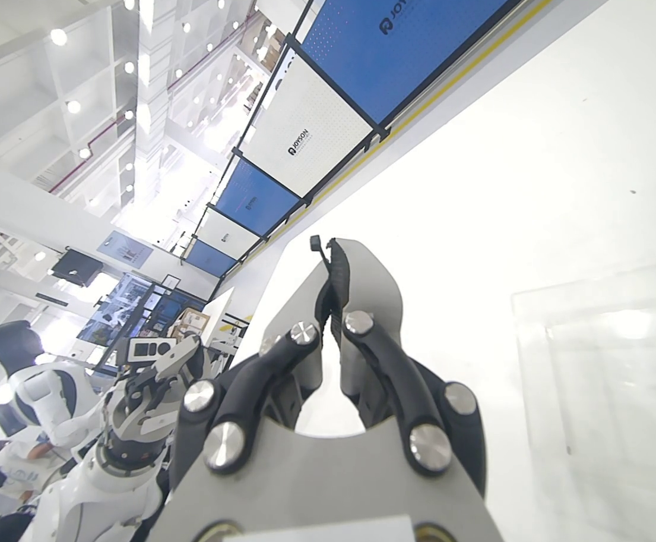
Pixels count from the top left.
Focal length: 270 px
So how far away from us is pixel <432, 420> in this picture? 61 millimetres
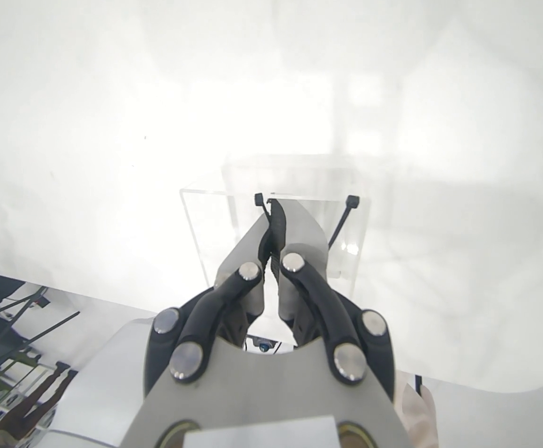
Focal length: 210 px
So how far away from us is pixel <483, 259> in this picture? 124 millimetres
